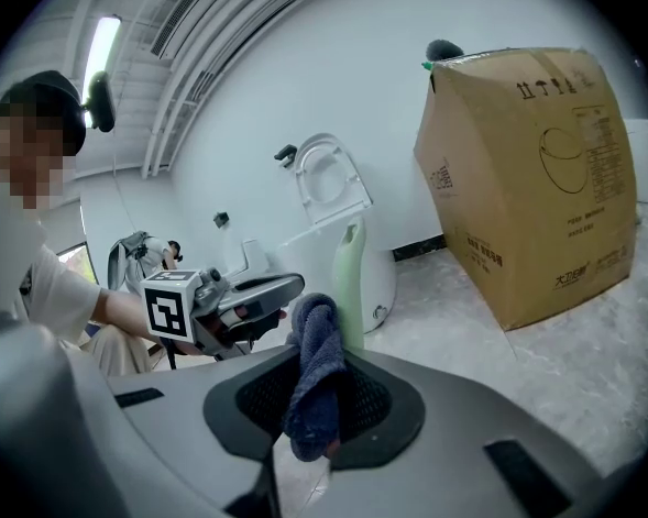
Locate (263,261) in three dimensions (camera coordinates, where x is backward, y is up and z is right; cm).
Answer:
(-143.7, -1.9, -54.2)

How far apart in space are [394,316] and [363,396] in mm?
620

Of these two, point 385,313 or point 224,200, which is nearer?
point 385,313

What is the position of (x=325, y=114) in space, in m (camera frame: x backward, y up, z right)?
(-0.971, 1.020, 0.014)

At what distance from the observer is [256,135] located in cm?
123.1

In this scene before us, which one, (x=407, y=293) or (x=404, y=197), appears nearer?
(x=407, y=293)

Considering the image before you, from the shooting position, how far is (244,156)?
1352 millimetres

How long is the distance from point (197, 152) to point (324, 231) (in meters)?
2.363

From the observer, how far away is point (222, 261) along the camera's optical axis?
200.4 cm

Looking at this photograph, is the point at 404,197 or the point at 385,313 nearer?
the point at 385,313

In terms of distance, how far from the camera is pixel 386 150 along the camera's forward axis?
3.001 feet

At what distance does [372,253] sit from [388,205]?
0.622 m

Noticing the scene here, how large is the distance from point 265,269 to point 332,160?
1036mm

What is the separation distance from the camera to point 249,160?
52.96 inches

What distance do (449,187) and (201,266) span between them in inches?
112.37

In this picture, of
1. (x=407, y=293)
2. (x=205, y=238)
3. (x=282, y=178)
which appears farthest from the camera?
(x=205, y=238)

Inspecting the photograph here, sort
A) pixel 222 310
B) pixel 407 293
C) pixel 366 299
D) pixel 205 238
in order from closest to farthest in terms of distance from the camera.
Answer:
pixel 222 310 → pixel 366 299 → pixel 407 293 → pixel 205 238

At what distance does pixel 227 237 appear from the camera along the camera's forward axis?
55.40 inches

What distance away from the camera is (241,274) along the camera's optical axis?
1.244 m

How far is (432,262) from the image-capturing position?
2.860 feet

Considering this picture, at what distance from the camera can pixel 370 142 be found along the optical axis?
0.935m

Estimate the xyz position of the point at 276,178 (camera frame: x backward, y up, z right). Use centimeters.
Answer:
(-129.8, 67.9, -39.4)

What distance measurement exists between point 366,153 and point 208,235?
215.5 centimetres
